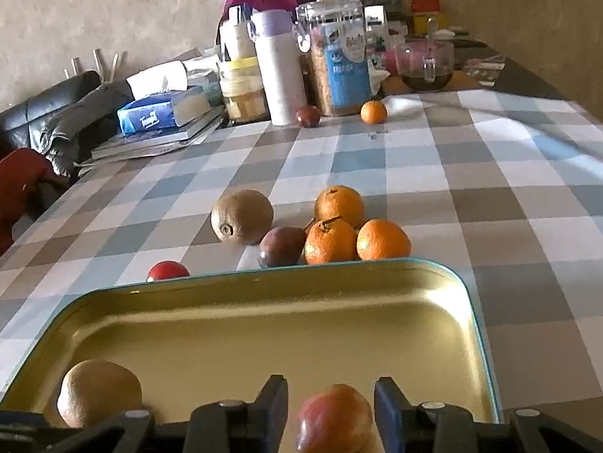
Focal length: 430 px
Q: If the kiwi at pixel (x=241, y=217) drifted to the left in the image, would it gain clearance from the large orange at pixel (x=379, y=238)?
A: yes
Q: Suppose the kiwi at pixel (x=241, y=217) is rotated so it points at the large orange at pixel (x=379, y=238). Does it then point right or left in the camera's view?
A: right
